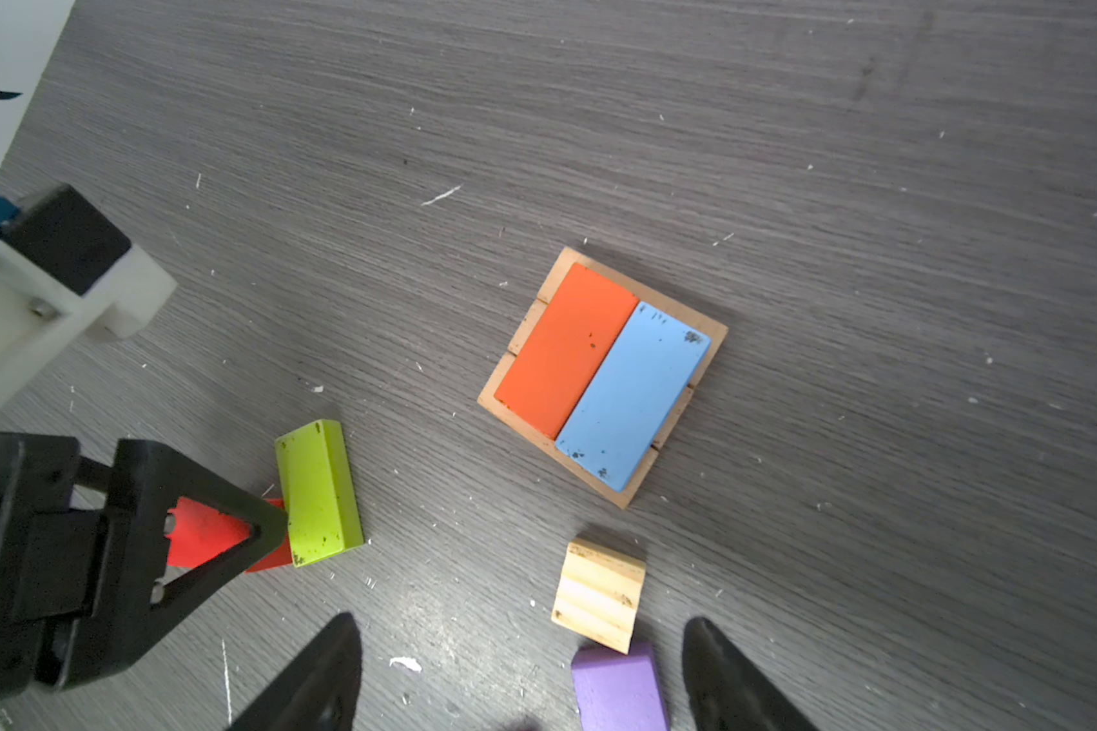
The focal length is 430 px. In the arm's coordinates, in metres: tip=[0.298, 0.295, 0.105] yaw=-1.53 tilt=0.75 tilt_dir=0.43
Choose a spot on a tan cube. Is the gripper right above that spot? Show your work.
Tan cube: at (598, 597)
Going straight down, the gripper lands at: (586, 573)
Offset right in the image: about 0.004 m
Offset up in the image: about -0.008 m
Image right, in the arm's axes = (cos(yaw), sin(yaw)) = (cos(-1.53), sin(-1.53)) = (0.041, -0.999)
Image up, in the arm's axes = (-sin(yaw), cos(yaw)) = (0.999, 0.041)
Move = offset right * image right + offset up * image up = 0.004 * (0.041, -0.999) + (-0.008) * (0.999, 0.041) = (-0.008, -0.004) m
Target = tip + move = (0.298, 0.295) + (-0.008, -0.004) = (0.290, 0.291) m
Length of the move = sqrt((-0.008)^2 + (-0.004)^2) = 0.009 m
Lined up (within 0.02 m)? 0.009 < 0.02, so yes
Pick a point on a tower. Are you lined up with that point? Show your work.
Tower: at (601, 375)
Going straight down, the gripper lands at: (586, 573)
Offset right in the image: about 0.011 m
Offset up in the image: about 0.067 m
Image right, in the arm's axes = (cos(yaw), sin(yaw)) = (cos(-1.53), sin(-1.53)) = (0.041, -0.999)
Image up, in the arm's axes = (-sin(yaw), cos(yaw)) = (0.999, 0.041)
Move = offset right * image right + offset up * image up = 0.011 * (0.041, -0.999) + 0.067 * (0.999, 0.041) = (0.067, -0.008) m
Target = tip + move = (0.298, 0.295) + (0.067, -0.008) = (0.365, 0.287) m
Length of the move = sqrt(0.067^2 + (-0.008)^2) = 0.067 m
Lined up (within 0.02 m)? 0.067 >= 0.02, so no
